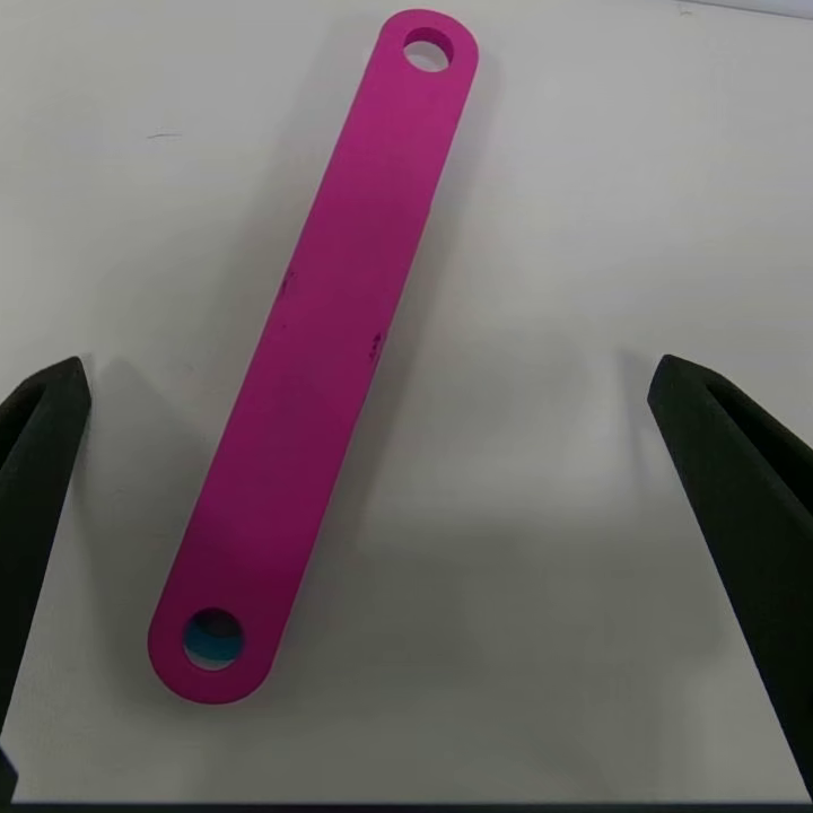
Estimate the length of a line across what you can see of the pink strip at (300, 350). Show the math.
True size: about 2.0 cm
Endpoints: (261, 336), (371, 377)
Size in the image = sqrt((371 - 261)^2 + (377 - 336)^2) = 117 px
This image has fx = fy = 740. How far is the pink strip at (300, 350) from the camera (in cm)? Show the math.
Distance = focal length * true size / size in the image = 740 * 2.0 / 117 = 12.6 cm
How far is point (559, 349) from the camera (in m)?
0.14
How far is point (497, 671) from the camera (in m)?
0.13
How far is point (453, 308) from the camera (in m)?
0.14
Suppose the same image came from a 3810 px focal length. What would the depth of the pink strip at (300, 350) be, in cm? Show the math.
Distance = focal length * true size / size in the image = 3810 * 2.0 / 117 = 65.1 cm
